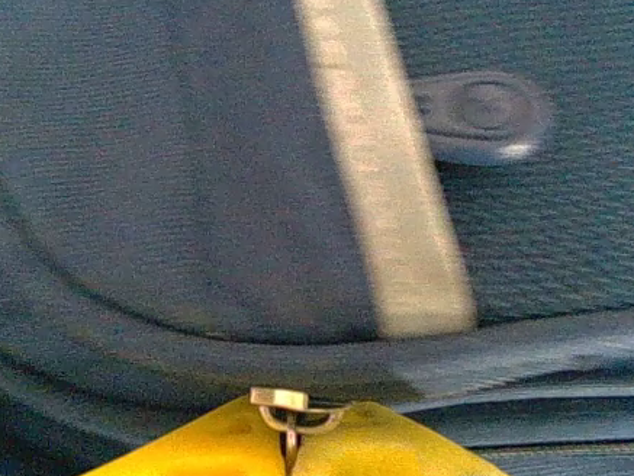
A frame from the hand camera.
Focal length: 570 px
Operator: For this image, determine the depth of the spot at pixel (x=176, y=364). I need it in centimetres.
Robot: Roughly 7.2cm.
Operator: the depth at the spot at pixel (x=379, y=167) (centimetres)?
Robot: Roughly 6.8cm.
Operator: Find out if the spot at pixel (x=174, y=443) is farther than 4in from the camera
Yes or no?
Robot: No.
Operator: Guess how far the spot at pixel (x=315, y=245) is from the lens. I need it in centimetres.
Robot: Roughly 7.0cm.
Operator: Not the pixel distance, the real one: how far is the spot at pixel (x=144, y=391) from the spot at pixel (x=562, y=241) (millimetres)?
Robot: Roughly 66mm.
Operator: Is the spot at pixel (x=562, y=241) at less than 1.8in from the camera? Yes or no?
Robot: No.
